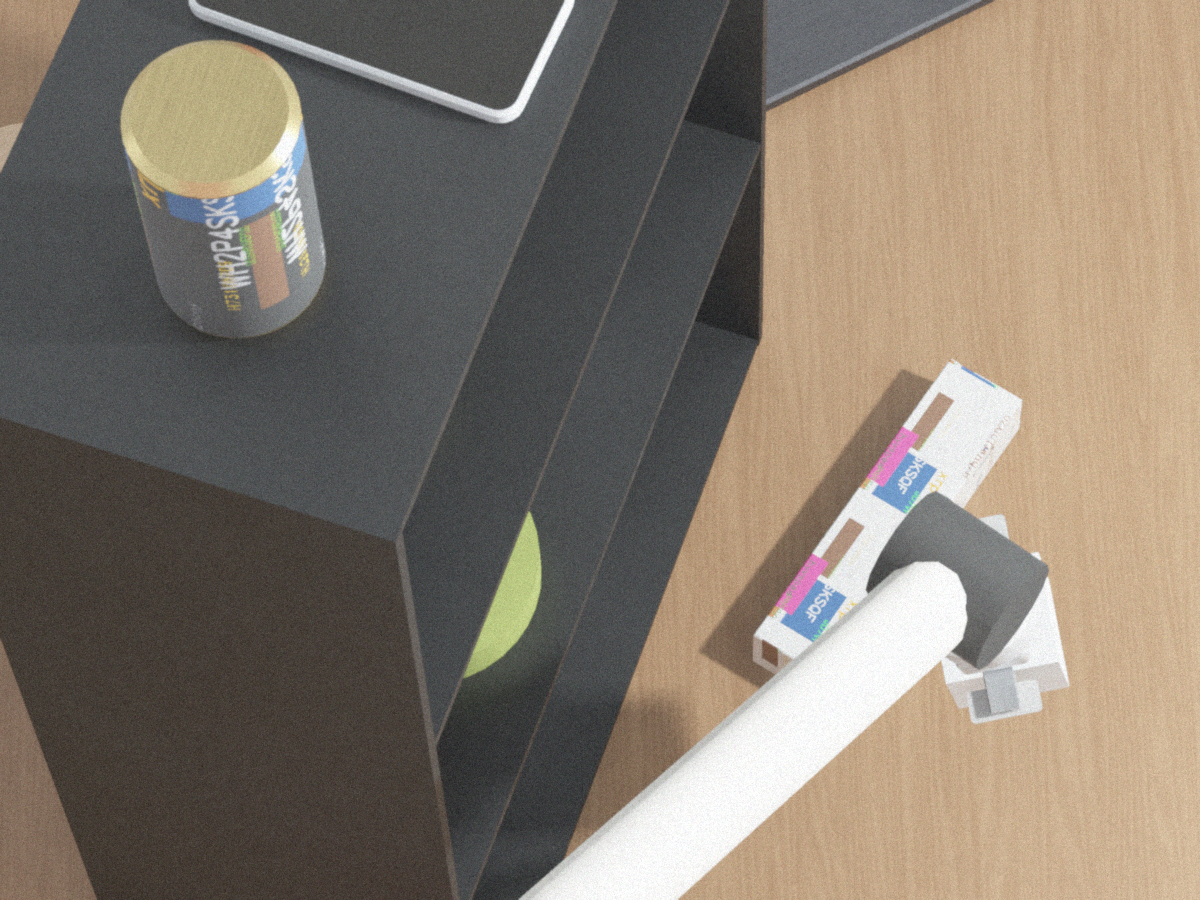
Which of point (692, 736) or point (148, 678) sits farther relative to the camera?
point (692, 736)

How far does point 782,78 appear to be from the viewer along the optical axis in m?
2.58

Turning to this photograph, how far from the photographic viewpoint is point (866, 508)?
2441mm

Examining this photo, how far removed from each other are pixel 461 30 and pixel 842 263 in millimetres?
746

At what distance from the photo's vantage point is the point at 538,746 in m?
2.42

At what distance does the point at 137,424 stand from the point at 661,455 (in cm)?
75.5

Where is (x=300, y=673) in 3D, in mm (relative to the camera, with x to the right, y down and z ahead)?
(-124, 92, 1906)

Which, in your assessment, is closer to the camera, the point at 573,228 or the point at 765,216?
the point at 573,228

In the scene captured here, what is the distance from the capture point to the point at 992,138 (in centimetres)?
257.5

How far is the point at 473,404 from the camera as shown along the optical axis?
79.22 inches

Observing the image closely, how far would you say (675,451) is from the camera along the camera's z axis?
249.1 cm

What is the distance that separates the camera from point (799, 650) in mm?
2407

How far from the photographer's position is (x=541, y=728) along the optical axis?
95.48 inches

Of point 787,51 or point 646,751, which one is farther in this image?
point 787,51

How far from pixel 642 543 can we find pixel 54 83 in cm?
71.0

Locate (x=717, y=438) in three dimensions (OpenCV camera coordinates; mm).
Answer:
(63, -6, 2494)

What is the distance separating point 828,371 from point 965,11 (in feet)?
0.78
